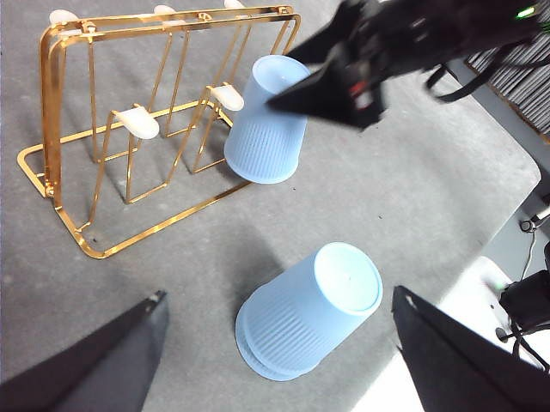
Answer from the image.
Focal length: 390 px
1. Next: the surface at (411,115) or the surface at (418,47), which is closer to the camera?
Out of the surface at (411,115) and the surface at (418,47), closest to the camera is the surface at (418,47).
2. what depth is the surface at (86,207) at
The depth of the surface at (86,207) is 36.0 cm.
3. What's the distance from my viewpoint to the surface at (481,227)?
From the lens, the surface at (481,227) is about 61.9 cm away.
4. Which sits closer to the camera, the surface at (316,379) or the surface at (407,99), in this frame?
Comparing the surface at (316,379) with the surface at (407,99), the nearer to the camera is the surface at (316,379).
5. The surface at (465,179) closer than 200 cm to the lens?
yes
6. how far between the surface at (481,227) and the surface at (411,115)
The estimated distance from the surface at (411,115) to the surface at (481,227) is 23.9 cm.
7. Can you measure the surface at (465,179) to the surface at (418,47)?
The distance from the surface at (465,179) to the surface at (418,47) is 45.0 cm.
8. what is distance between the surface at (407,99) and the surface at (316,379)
Measured point to point, the surface at (407,99) and the surface at (316,379) are 57.0 cm apart.
